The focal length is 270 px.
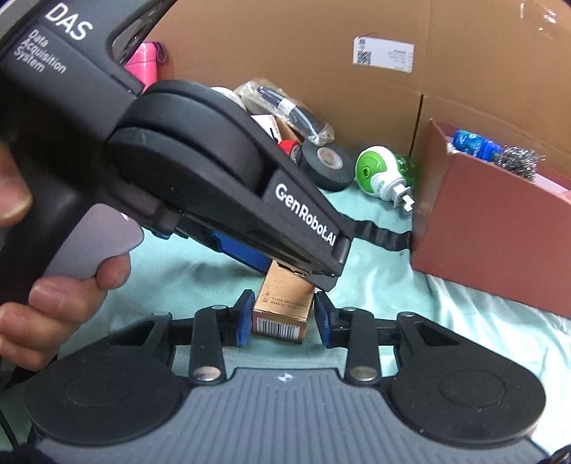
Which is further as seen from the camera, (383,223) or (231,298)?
(383,223)

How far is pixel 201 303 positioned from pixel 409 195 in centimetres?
23.5

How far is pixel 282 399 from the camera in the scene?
0.162 ft

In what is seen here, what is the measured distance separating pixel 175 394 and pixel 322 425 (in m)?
0.032

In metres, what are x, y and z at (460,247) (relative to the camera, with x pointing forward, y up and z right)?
(0.174, -0.011, 0.135)

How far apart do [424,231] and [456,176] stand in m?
0.052

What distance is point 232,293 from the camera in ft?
0.543

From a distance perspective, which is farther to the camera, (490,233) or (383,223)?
(383,223)

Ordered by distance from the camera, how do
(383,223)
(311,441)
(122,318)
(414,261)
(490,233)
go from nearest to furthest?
1. (311,441)
2. (122,318)
3. (490,233)
4. (414,261)
5. (383,223)

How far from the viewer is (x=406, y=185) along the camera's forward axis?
307 mm

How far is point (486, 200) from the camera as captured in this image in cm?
14.7

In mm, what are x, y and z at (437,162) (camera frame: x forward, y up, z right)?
(190, 59, 125)

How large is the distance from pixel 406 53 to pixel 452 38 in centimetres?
7.1

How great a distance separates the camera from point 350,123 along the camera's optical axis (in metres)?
0.343

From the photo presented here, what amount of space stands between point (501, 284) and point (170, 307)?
0.839 ft

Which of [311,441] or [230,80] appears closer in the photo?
[311,441]

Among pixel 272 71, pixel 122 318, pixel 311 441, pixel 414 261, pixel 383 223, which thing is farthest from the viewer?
pixel 272 71

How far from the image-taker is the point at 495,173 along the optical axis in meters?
0.136

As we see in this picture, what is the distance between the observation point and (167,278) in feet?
0.551

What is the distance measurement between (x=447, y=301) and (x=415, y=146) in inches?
9.40

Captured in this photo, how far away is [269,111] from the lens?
0.332m

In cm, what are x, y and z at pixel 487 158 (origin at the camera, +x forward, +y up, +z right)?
(21.4, 8.0, 21.2)

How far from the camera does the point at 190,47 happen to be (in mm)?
352
